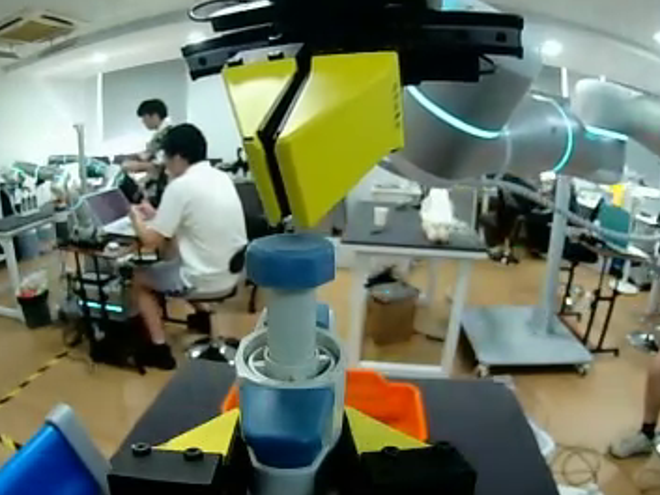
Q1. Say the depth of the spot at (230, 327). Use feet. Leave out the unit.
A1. 8.5

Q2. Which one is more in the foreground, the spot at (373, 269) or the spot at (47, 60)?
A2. spot at (373, 269)

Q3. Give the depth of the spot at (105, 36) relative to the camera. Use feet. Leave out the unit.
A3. 10.9

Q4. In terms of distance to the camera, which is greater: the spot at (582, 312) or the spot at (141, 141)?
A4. spot at (141, 141)

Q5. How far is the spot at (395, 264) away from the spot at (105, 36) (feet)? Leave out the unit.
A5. 12.3

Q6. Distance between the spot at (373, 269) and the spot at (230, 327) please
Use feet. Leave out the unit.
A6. 3.8

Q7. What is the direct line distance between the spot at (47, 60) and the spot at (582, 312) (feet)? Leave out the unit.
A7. 20.5

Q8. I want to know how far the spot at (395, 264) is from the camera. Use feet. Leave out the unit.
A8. 10.1

